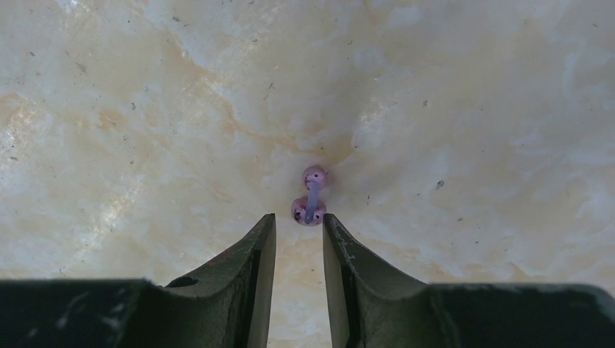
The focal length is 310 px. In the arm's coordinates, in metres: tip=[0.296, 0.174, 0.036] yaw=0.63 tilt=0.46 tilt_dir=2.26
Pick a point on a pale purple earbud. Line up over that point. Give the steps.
Pale purple earbud: pixel (310, 209)
Going straight down, the gripper lands at: (301, 201)
Gap right in the picture ≈ 0.005 m
Gap up in the picture ≈ -0.003 m
Picture right, in the arm's axes = (cos(yaw), sin(yaw)) = (cos(0.63), sin(0.63)) = (0.808, 0.589)
Picture up, in the arm's axes = (-sin(yaw), cos(yaw)) = (-0.589, 0.808)
Move = gap right × picture right + gap up × picture up = 0.005 × (0.808, 0.589) + (-0.003) × (-0.589, 0.808) = (0.006, 0.001) m
New position = tip + move = (0.296, 0.174) + (0.006, 0.001) = (0.302, 0.175) m
Length of the move = √(0.006² + 0.001²) = 0.006 m
Lined up already (within 0.02 m)? 0.006 < 0.02, so yes
